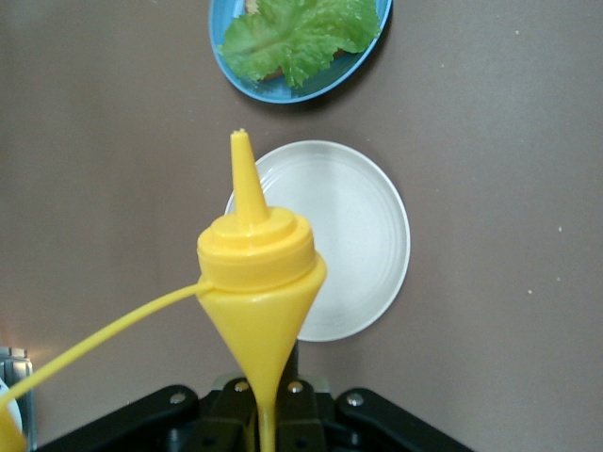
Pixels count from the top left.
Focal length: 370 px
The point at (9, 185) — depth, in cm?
55.4 cm.

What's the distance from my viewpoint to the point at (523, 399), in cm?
32.2 cm.

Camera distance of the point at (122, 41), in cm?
46.0 cm.

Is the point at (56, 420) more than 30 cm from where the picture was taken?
Yes.

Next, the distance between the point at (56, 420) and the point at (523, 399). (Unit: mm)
629 mm.

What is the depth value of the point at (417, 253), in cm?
34.8 cm.

